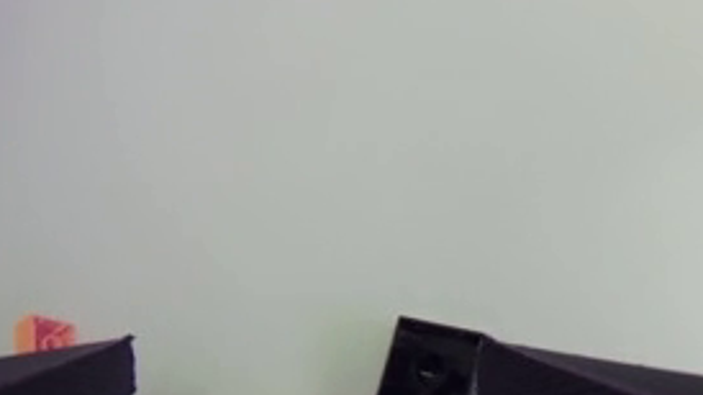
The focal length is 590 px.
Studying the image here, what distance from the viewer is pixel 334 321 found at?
9.05 inches

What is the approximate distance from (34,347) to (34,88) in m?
0.258

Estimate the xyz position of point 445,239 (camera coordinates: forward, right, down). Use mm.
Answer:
(221, 36, 16)

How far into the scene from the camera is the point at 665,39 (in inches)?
8.01

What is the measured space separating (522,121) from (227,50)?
0.179 meters

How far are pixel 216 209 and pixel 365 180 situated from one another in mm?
81

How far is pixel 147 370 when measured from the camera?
0.268 m

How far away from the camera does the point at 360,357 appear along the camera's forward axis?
22.0 cm

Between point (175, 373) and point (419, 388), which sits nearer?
point (419, 388)

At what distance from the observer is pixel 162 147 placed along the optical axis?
0.320 m

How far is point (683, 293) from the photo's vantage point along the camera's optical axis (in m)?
0.172

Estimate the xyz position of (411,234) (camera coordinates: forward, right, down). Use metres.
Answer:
(0.228, 0.024, 0.015)

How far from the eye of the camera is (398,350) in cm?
19.2

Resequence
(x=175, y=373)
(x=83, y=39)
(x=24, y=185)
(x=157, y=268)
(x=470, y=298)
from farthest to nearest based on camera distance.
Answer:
(x=83, y=39), (x=24, y=185), (x=157, y=268), (x=175, y=373), (x=470, y=298)

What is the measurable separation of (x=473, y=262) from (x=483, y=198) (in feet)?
0.082

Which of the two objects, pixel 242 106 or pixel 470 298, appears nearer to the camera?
pixel 470 298

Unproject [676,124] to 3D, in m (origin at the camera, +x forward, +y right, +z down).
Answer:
(0.192, 0.120, -0.027)

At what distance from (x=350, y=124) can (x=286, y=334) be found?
0.097 metres

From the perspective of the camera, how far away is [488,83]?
0.235m

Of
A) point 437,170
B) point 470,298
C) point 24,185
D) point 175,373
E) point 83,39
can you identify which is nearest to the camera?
point 470,298

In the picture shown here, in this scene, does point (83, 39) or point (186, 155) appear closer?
point (186, 155)

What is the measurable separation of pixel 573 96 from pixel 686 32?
0.185ft

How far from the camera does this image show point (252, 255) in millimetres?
261
